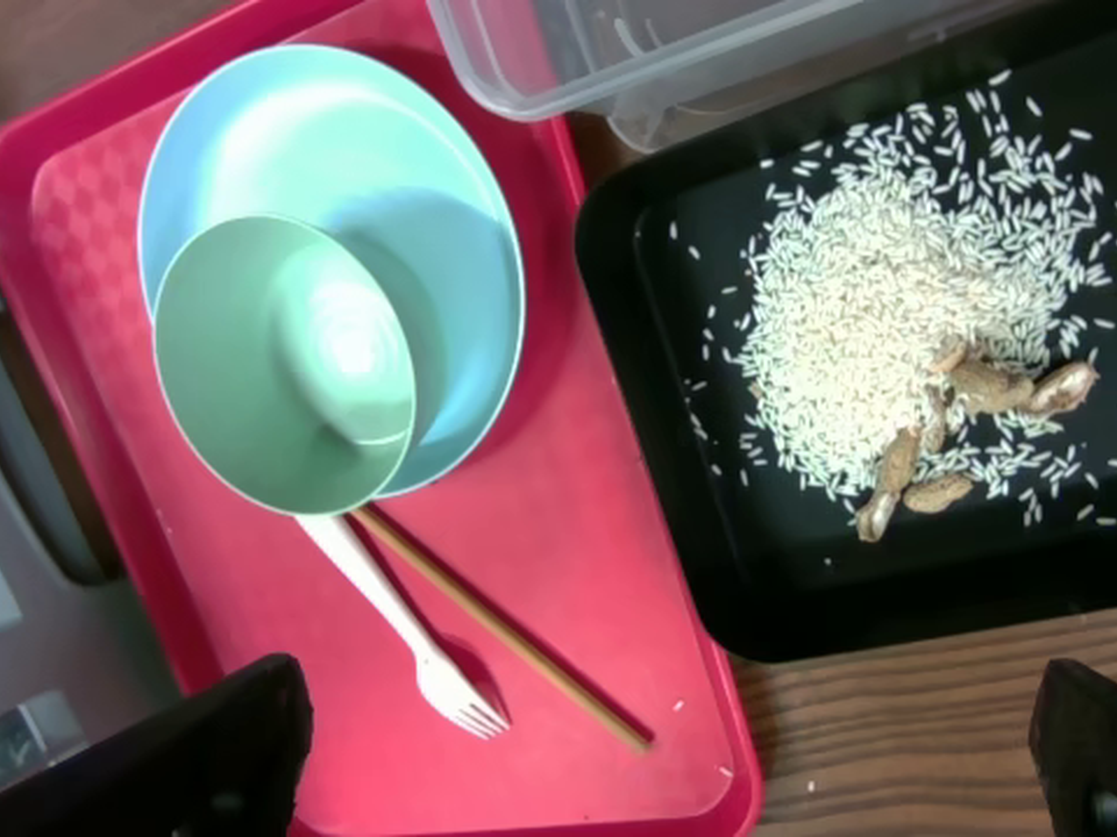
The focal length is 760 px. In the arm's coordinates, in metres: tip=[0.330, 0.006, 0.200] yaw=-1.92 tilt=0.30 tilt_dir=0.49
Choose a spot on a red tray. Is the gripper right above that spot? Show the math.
Red tray: pixel (541, 519)
Where the gripper would land: (792, 387)
Offset right in the picture: about -0.109 m
Offset up in the picture: about -0.066 m
Picture right, in the arm's axes = (cos(yaw), sin(yaw)) = (cos(-1.92), sin(-1.92)) = (-0.342, -0.940)
Picture up, in the arm's axes = (-sin(yaw), cos(yaw)) = (0.940, -0.342)
Move = offset right * picture right + offset up * picture up = -0.109 * (-0.342, -0.940) + (-0.066) * (0.940, -0.342) = (-0.025, 0.125) m
Goal = tip + move = (0.330, 0.006) + (-0.025, 0.125) = (0.305, 0.131) m
Distance to move = sqrt((-0.025)^2 + 0.125^2) = 0.127 m
Lined up (within 0.02 m)? 0.127 >= 0.02, so no
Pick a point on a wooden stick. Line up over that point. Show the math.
Wooden stick: pixel (473, 607)
Where the gripper would land: (792, 387)
Offset right in the picture: about -0.144 m
Offset up in the picture: about -0.113 m
Picture right, in the arm's axes = (cos(yaw), sin(yaw)) = (cos(-1.92), sin(-1.92)) = (-0.342, -0.940)
Picture up, in the arm's axes = (-sin(yaw), cos(yaw)) = (0.940, -0.342)
Move = offset right * picture right + offset up * picture up = -0.144 * (-0.342, -0.940) + (-0.113) * (0.940, -0.342) = (-0.057, 0.174) m
Goal = tip + move = (0.330, 0.006) + (-0.057, 0.174) = (0.273, 0.180) m
Distance to move = sqrt((-0.057)^2 + 0.174^2) = 0.183 m
Lined up before the move (within 0.02 m)? 0.183 >= 0.02, so no
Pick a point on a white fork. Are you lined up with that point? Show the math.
White fork: pixel (447, 689)
Where the gripper would land: (792, 387)
Offset right in the picture: about -0.161 m
Offset up in the picture: about -0.159 m
Picture right, in the arm's axes = (cos(yaw), sin(yaw)) = (cos(-1.92), sin(-1.92)) = (-0.342, -0.940)
Picture up, in the arm's axes = (-sin(yaw), cos(yaw)) = (0.940, -0.342)
Move = offset right * picture right + offset up * picture up = -0.161 * (-0.342, -0.940) + (-0.159) * (0.940, -0.342) = (-0.094, 0.206) m
Goal = tip + move = (0.330, 0.006) + (-0.094, 0.206) = (0.236, 0.212) m
Distance to move = sqrt((-0.094)^2 + 0.206^2) = 0.226 m
Lined up (within 0.02 m)? 0.226 >= 0.02, so no
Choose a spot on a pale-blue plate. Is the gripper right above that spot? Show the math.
Pale-blue plate: pixel (308, 138)
Where the gripper would land: (792, 387)
Offset right in the picture: about -0.202 m
Offset up in the picture: about 0.097 m
Picture right, in the arm's axes = (cos(yaw), sin(yaw)) = (cos(-1.92), sin(-1.92)) = (-0.342, -0.940)
Picture up, in the arm's axes = (-sin(yaw), cos(yaw)) = (0.940, -0.342)
Move = offset right * picture right + offset up * picture up = -0.202 * (-0.342, -0.940) + 0.097 * (0.940, -0.342) = (0.160, 0.157) m
Goal = tip + move = (0.330, 0.006) + (0.160, 0.157) = (0.490, 0.163) m
Distance to move = sqrt(0.160^2 + 0.157^2) = 0.224 m
Lined up (within 0.02 m)? 0.224 >= 0.02, so no
